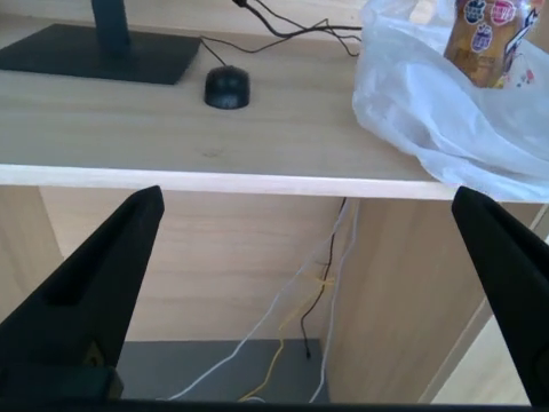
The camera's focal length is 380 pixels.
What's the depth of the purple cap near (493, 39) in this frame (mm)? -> 307 millimetres
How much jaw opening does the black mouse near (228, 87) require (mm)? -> 49 millimetres
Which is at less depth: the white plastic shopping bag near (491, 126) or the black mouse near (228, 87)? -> the white plastic shopping bag
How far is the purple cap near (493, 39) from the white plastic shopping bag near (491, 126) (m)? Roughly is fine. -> 0.09 metres
